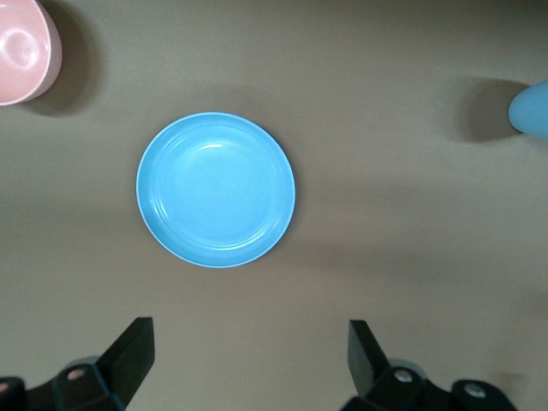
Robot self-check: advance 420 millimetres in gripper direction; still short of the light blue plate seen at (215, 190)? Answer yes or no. no
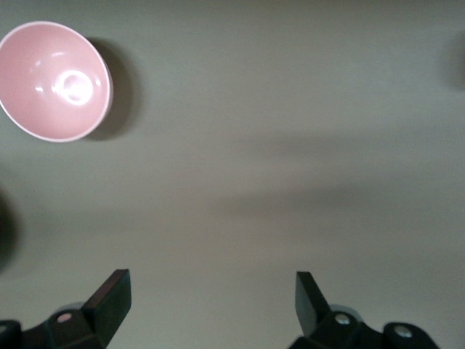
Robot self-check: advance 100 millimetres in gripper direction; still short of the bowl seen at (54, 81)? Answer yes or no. yes
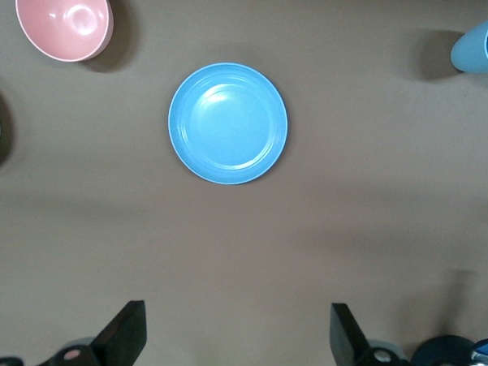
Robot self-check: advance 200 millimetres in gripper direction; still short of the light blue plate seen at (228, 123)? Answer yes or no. yes
